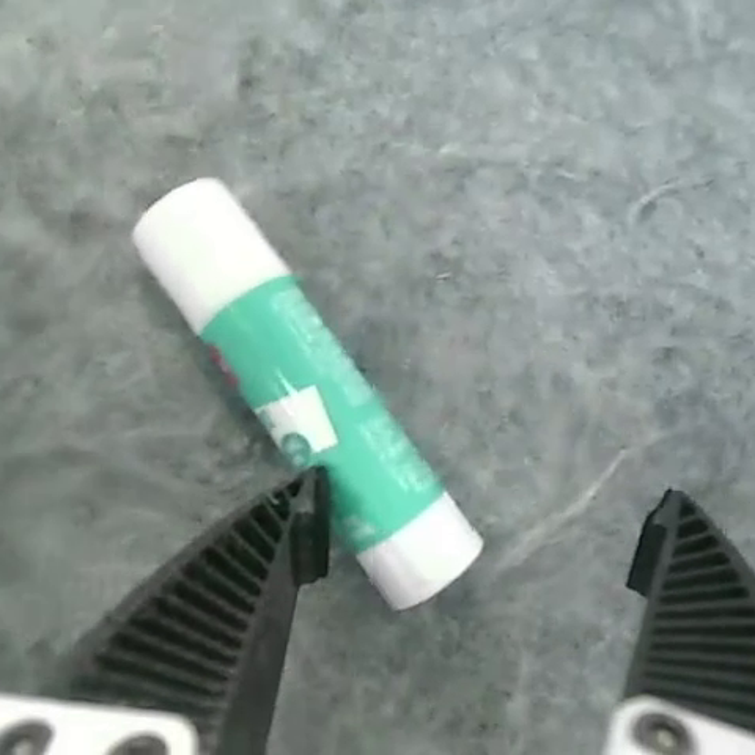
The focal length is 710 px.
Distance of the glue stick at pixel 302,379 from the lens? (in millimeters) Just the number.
123

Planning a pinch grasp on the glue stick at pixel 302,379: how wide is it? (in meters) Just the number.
0.020

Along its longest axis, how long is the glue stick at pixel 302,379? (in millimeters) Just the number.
85

